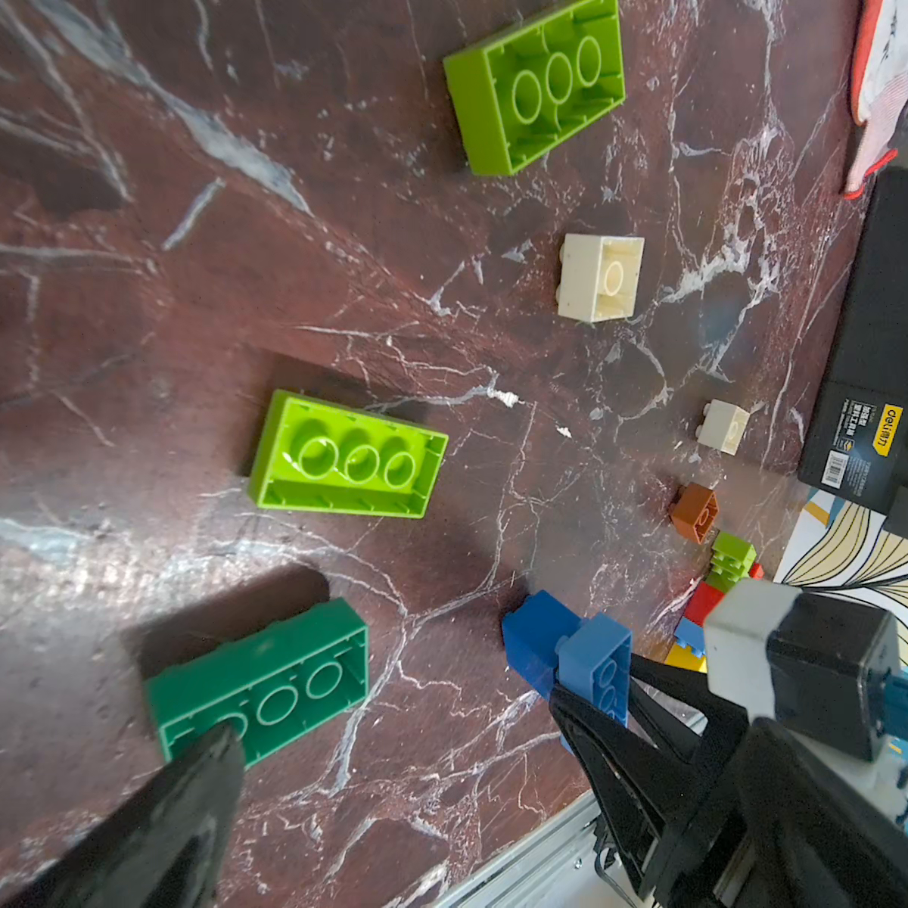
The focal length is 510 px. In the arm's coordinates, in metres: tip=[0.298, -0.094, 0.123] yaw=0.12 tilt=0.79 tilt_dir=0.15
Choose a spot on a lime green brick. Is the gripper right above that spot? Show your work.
Lime green brick: at (535, 80)
Spot straight below the gripper: (255, 511)
Error right in the picture ≈ 0.101 m
Error up in the picture ≈ 0.117 m
Picture right, in the arm's axes = (cos(yaw), sin(yaw)) = (cos(0.12), sin(0.12)) = (0.993, 0.120)
Picture up, in the arm's axes = (-sin(yaw), cos(yaw)) = (-0.120, 0.993)
Move = error right × picture right + error up × picture up = 0.101 × (0.993, 0.120) + 0.117 × (-0.120, 0.993) = (0.086, 0.128) m
Target = tip + move = (0.298, -0.094) + (0.086, 0.128) = (0.384, 0.034) m
Length of the move = √(0.086² + 0.128²) = 0.154 m
Lined up (within 0.02 m)? 0.154 ≥ 0.02, so no
